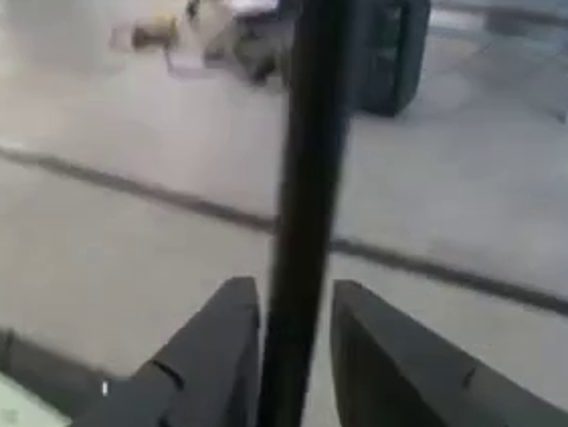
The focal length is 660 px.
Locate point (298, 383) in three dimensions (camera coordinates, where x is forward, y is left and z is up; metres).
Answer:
(0.092, -0.002, -0.023)

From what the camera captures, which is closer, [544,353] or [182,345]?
[182,345]

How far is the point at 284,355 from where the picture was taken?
8.9cm

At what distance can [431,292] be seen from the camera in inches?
74.36

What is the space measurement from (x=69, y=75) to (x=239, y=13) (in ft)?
3.127

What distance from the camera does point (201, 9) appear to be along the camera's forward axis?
11.893 feet

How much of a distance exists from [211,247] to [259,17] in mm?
1818

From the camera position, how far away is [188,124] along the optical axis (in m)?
2.689

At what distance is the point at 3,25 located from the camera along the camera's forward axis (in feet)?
11.614

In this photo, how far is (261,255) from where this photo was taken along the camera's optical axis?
201.7cm

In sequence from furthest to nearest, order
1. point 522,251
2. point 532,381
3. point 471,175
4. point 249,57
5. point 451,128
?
point 249,57 → point 451,128 → point 471,175 → point 522,251 → point 532,381

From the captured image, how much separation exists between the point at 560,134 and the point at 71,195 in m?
1.917

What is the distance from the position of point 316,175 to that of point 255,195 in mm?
2211

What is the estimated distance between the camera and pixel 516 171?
2456mm

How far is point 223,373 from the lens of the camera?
0.072 m

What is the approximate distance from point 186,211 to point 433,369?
2.138m

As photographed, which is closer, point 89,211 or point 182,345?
point 182,345

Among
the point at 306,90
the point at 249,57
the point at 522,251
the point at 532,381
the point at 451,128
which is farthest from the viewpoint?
the point at 249,57

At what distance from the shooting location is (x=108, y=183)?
2.299 m

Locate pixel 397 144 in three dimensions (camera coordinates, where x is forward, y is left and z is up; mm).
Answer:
(2591, -432, 268)

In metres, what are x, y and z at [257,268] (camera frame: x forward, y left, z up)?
(1.971, 0.081, -0.161)
